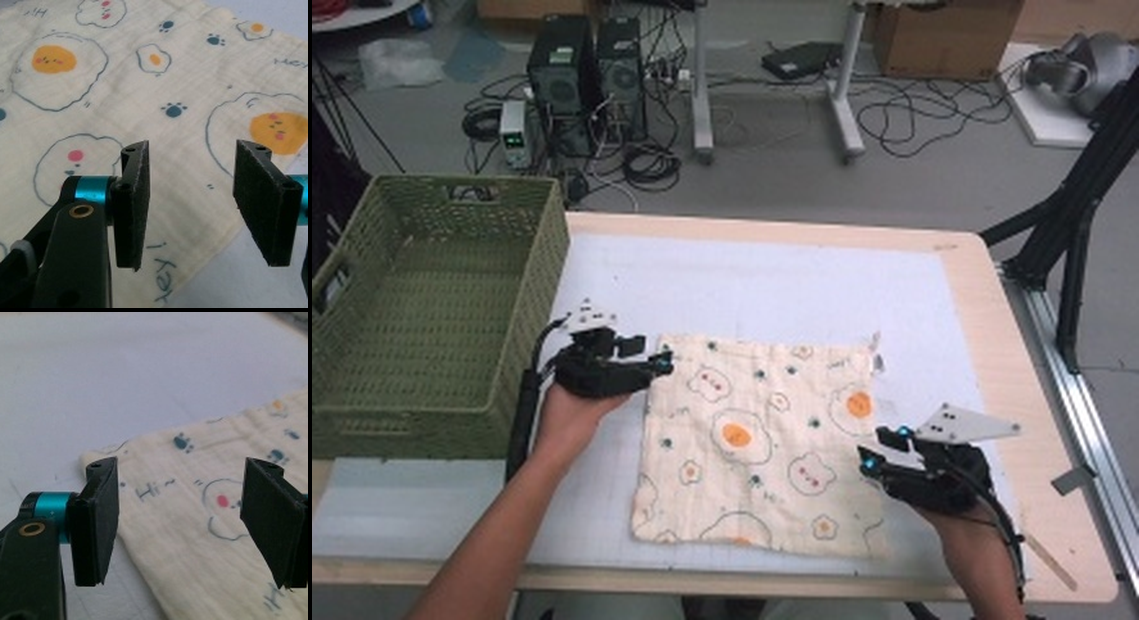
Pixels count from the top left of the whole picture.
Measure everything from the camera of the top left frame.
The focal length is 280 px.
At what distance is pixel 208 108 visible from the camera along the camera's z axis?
0.652ft

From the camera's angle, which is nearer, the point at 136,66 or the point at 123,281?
the point at 123,281

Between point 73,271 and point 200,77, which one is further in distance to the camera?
point 200,77

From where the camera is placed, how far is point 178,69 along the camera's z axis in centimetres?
22.4

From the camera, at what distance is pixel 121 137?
18.8cm

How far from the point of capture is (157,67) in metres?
0.23

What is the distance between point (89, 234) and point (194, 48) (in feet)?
0.70

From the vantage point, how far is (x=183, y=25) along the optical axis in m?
0.26

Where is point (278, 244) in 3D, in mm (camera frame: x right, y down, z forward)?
(35, 26, 78)

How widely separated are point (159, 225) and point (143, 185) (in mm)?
63

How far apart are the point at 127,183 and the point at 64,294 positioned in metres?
0.04

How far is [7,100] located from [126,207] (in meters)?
0.18

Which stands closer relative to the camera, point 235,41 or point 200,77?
point 200,77

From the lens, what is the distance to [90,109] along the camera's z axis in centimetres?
20.5

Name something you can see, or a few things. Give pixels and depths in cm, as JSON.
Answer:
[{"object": "cloth", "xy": [83, 96], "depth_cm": 21.3}]

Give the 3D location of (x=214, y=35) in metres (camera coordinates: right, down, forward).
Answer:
(0.055, -0.107, 0.249)

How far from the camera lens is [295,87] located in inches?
8.06

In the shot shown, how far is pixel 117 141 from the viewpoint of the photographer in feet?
0.61
